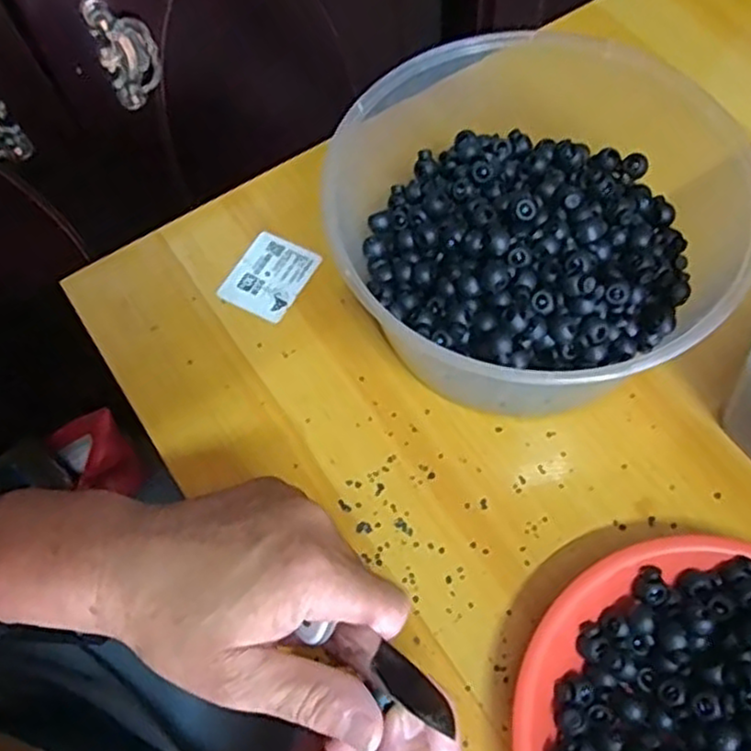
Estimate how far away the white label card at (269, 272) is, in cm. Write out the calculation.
Opposite edges: (292, 242), (245, 311)
Actual size: about 5.7 cm
Apparent size = sqrt((292 - 245)^2 + (311 - 242)^2) = 83 px
Focal length: about 720 px
Depth = focal length * actual size / apparent size = 720 * 5.7 / 83 = 49.4 cm
